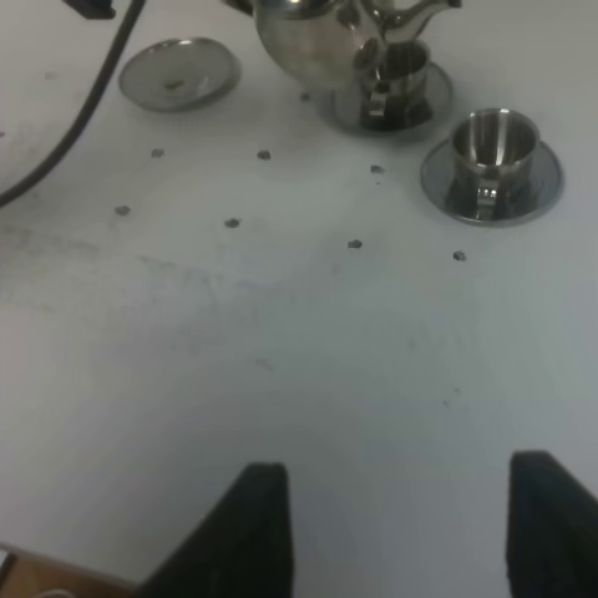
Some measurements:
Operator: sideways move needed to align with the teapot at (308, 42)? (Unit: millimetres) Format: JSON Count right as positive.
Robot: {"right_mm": -25}
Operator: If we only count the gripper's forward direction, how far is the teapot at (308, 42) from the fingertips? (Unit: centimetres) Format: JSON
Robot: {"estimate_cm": 37.5}
